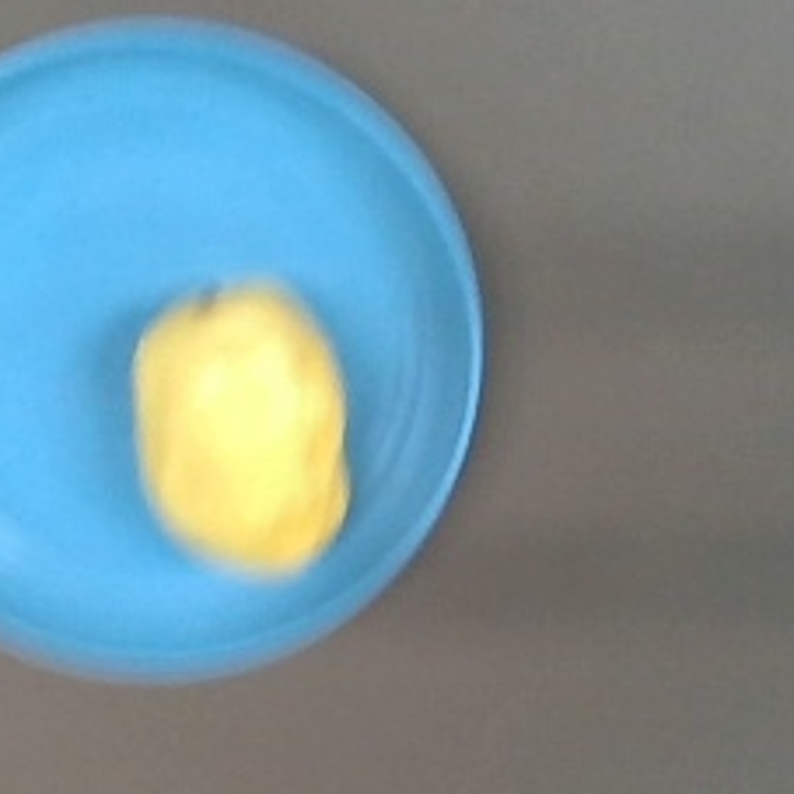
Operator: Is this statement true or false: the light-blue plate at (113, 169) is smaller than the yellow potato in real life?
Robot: False.
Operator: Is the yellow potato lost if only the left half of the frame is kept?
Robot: No.
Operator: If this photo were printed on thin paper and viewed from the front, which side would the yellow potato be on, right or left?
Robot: Left.
